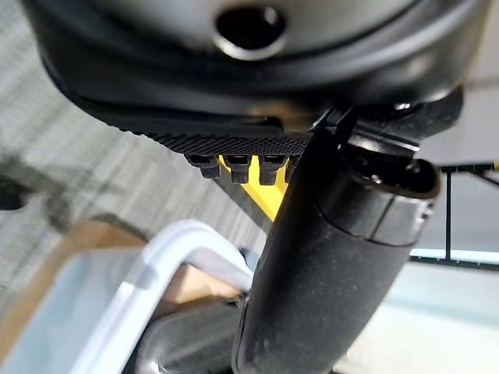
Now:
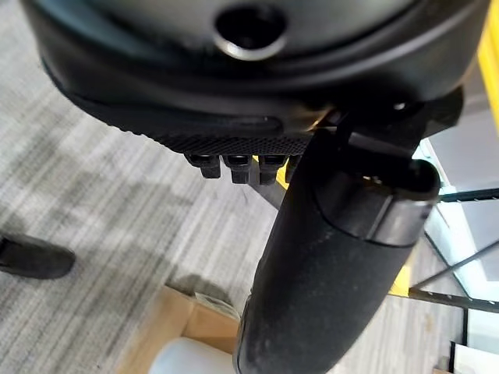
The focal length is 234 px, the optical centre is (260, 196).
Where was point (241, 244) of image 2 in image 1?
[160, 193]
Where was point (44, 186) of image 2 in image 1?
out of view
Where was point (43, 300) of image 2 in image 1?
out of view
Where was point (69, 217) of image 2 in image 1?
out of view
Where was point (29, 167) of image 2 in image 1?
out of view
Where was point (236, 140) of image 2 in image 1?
on the gripper
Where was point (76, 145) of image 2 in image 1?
out of view
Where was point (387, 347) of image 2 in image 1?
hidden
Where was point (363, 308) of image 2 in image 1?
on the gripper
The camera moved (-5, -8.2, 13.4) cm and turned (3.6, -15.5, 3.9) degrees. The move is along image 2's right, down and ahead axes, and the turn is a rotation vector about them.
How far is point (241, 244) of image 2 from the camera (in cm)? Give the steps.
Match in image 1: (160, 193)
Lens distortion: small
Without the rotation = (160, 193) rotated by (-3.6, 15.5, -3.9) degrees = (229, 212)
Shift in y = 212 - 244 = -32 px
Pixels from centre = 212 - 196 = 16 px
Depth = (focal length · move down - pixels from centre · move ahead) / shift = (234 · (-8.2) - 16 · 13.4) / (-32) = (-1918.8 - 214.4) / (-32) = -2133.2 / (-32) = 66.7 cm
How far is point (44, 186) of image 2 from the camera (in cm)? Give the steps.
Match in image 1: out of view, so can't triangulate
Estimated depth ≈ 44.5 cm
